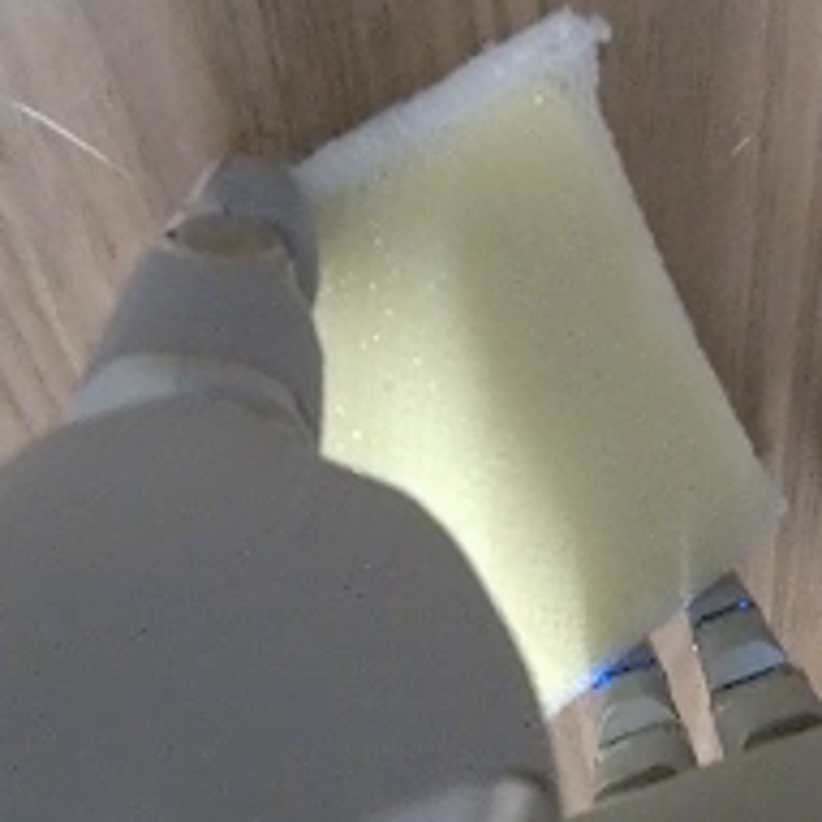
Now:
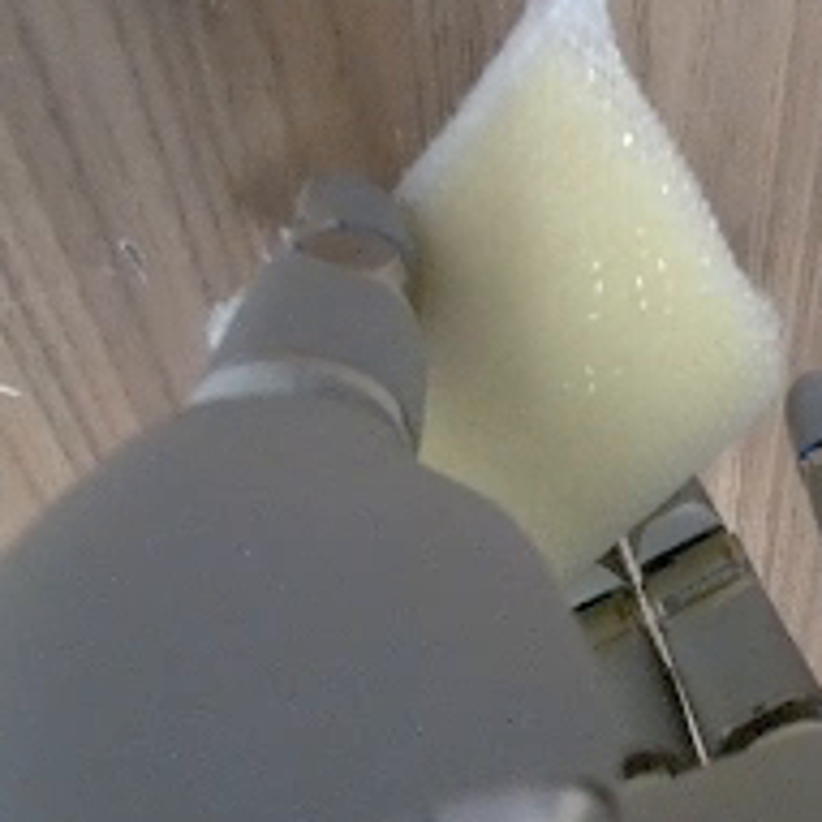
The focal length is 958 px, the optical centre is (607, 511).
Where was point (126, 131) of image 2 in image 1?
out of view
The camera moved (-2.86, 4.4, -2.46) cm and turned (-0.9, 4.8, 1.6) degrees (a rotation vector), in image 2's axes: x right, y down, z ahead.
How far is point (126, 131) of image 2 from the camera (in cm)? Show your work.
In image 1: out of view, so can't triangulate
Depth by eye ≈ 16.5 cm
